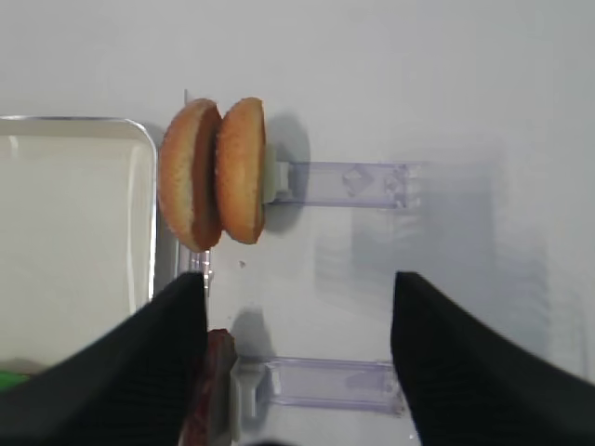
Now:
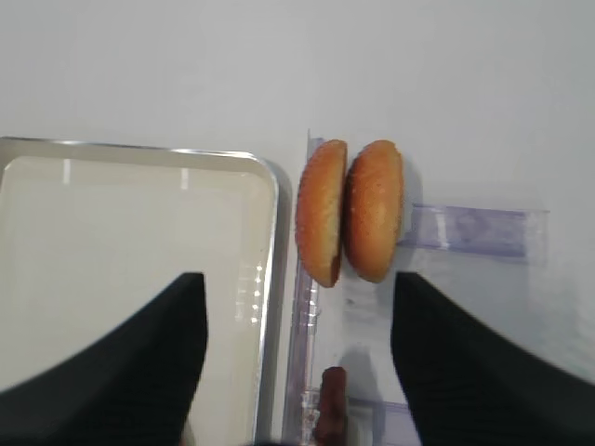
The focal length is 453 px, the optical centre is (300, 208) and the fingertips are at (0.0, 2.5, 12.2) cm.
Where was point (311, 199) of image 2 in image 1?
[166, 163]
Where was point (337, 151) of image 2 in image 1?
[195, 112]
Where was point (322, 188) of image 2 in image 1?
[174, 151]
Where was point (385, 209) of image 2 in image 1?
[244, 169]
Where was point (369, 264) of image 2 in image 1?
[235, 226]
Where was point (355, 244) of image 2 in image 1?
[221, 207]
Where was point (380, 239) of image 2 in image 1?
[241, 200]
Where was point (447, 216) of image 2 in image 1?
[333, 172]
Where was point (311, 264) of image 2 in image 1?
[174, 230]
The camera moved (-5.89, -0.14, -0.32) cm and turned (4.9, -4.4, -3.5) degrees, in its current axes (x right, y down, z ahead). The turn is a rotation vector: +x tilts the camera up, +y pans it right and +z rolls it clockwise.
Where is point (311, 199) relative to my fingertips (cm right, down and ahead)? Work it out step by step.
Match in image 1: (166, 163)
Lens distortion: small
With the camera's turn undone = (166, 163) rotated by (-4.9, 4.4, 3.5) degrees = (205, 196)
Shift in x = 205 − 311 = -106 px
Pixels from centre = 205 − 300 = -95 px
Depth = (focal length × move right − pixels from centre × move ahead) / shift = (453 × (-5.89) − (-95) × (-0.32)) / (-106) = (-2668.17 − 30.4) / (-106) = -2698.57 / (-106) = 25.5 cm
Right of the camera = (x − centre x) × depth / focal length = (311 − 300) × 25.5 / 453 = 0.6 cm
Down from the camera = (y − centre y) × depth / focal length = (199 − 208) × 25.5 / 453 = -0.5 cm
Offset = (right, down, depth) − fingertips = (0.6, -0.5, 25.5) − (0.0, 2.5, 12.2) = (0.6, -3.0, 13.3) cm
Would closing now pinch that exact spot? no
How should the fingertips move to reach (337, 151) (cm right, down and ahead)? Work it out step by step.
Match in image 1: (195, 112)
Lens distortion: small
With the camera's turn undone = (195, 112) rotated by (-4.9, 4.4, 3.5) degrees = (237, 148)
Shift in x = 237 − 337 = -100 px
Pixels from centre = 237 − 300 = -63 px
Depth = (focal length × move right − pixels from centre × move ahead) / shift = (453 × (-5.89) − (-63) × (-0.32)) / (-100) = (-2668.17 − 20.16) / (-100) = -2688.33 / (-100) = 26.9 cm
Right of the camera = (x − centre x) × depth / focal length = (337 − 300) × 26.9 / 453 = 2.2 cm
Down from the camera = (y − centre y) × depth / focal length = (151 − 208) × 26.9 / 453 = -3.4 cm
Offset = (right, down, depth) − fingertips = (2.2, -3.4, 26.9) − (0.0, 2.5, 12.2) = (2.2, -5.9, 14.7) cm
Would closing now pinch that exact spot? no
